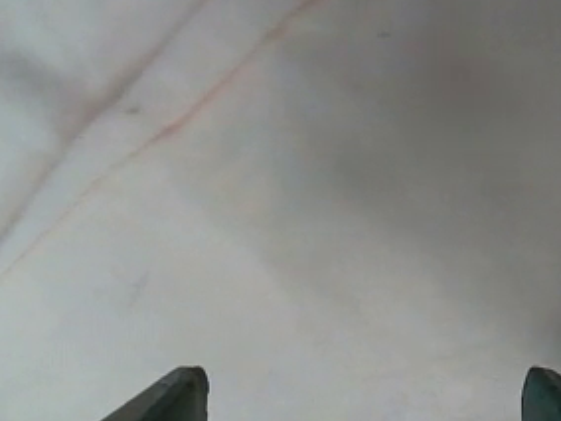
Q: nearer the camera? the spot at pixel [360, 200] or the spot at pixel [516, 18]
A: The spot at pixel [516, 18].
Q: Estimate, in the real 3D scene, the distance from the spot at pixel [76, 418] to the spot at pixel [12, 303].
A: 4.8 cm.
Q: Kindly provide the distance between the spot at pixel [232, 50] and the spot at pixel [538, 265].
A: 7.1 cm.
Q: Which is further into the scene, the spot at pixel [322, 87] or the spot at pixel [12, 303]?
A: The spot at pixel [12, 303].
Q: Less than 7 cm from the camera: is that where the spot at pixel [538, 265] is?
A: No.
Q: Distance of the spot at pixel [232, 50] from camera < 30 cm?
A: Yes.
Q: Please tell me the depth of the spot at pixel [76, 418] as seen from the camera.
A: 26.9 cm.
